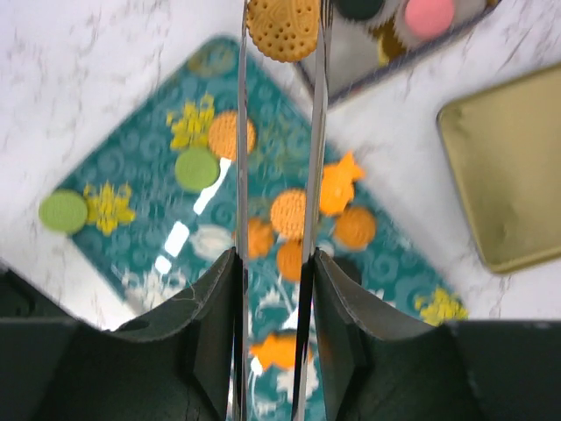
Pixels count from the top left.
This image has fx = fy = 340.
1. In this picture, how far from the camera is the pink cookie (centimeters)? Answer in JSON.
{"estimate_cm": 31.0}
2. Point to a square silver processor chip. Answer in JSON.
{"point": null}
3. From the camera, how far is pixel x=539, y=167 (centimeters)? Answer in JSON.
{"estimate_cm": 32.5}
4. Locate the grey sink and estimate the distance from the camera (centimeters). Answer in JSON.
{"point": null, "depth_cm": null}
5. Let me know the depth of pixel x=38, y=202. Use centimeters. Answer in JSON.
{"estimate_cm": 37.5}
